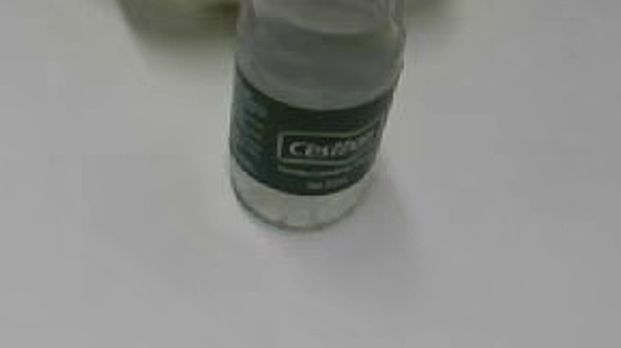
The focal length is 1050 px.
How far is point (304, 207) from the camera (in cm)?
42.9
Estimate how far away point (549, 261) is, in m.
0.446
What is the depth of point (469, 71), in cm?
50.0
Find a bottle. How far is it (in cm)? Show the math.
Location: (321, 35)
Edge pixels: (242, 12), (400, 25)
Span in the image = √((400 − 242)² + (25 − 12)²) = 159 px
Real span ≈ 5.5 cm
Depth = focal length × real span / span in the image = 1050 × 5.5 / 159 = 36.3 cm
